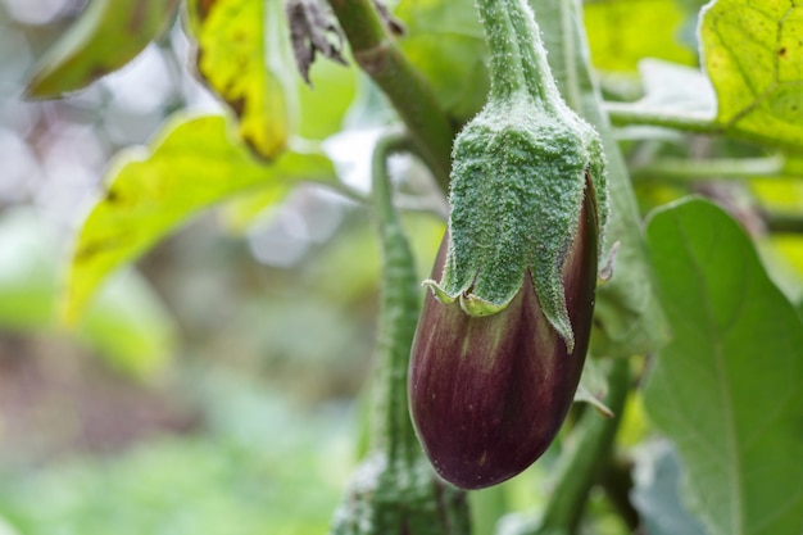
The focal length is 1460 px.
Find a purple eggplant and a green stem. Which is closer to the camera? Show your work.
Purple eggplant: at (499, 370), depth ≈ 33.6 cm
Green stem: at (393, 316), depth ≈ 40.7 cm
Compare the depths: 33.6 < 40.7
Closer to the camera: purple eggplant
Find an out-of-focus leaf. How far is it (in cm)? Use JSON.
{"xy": [169, 195], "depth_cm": 57.2}
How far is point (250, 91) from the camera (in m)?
0.47
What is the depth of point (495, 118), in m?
0.35
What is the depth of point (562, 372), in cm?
34.1
